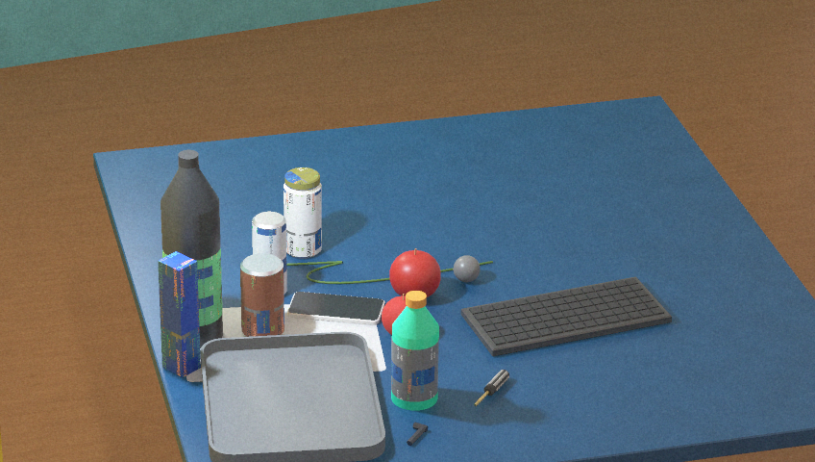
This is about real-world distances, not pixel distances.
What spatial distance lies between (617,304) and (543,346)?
6.24 inches

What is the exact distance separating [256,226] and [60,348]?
136.2cm

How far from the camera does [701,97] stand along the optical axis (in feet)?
20.457

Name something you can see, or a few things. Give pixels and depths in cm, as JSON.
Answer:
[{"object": "tray", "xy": [291, 398], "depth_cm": 373.4}, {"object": "jar", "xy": [303, 212], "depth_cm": 405.6}]

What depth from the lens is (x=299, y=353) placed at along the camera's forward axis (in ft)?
12.610

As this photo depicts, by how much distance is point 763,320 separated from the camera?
12.968 ft

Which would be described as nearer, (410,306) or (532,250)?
(410,306)

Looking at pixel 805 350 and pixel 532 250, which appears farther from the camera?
pixel 532 250

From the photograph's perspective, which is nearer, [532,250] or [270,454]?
[270,454]

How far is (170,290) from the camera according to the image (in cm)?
372.6

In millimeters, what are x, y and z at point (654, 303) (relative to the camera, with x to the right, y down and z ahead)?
(385, 113, 3959)

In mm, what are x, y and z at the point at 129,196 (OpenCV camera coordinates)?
(-470, -58, 4280)

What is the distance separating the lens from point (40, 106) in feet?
20.178

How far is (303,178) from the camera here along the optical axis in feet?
13.276

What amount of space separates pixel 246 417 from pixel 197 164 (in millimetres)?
381

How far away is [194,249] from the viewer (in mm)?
3772

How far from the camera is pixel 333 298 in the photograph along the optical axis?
13.047ft

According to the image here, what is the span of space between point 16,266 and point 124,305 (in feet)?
0.971
